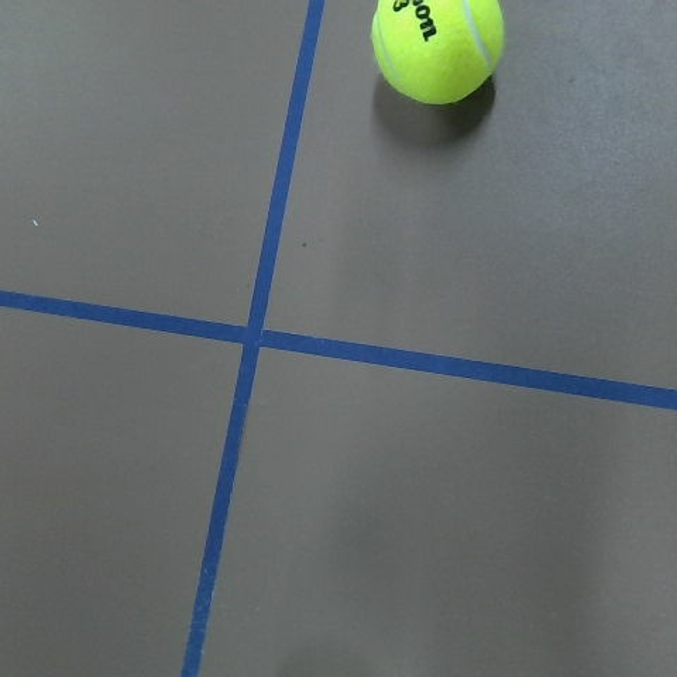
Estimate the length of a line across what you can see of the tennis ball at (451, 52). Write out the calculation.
True size ≈ 6.5 cm
Opposite edges: (374, 52), (501, 52)
Apparent size = 501 - 374 = 127 px
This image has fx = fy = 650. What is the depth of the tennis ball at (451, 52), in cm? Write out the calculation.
Distance from the camera = focal length · true size / apparent size = 650 · 6.5 / 127 = 33.3 cm
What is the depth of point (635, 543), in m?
0.327
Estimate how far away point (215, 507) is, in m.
0.371
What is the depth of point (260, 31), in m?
0.399
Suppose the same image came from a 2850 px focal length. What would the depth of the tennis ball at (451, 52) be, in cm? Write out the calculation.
Distance from the camera = focal length · true size / apparent size = 2850 · 6.5 / 127 = 145.9 cm
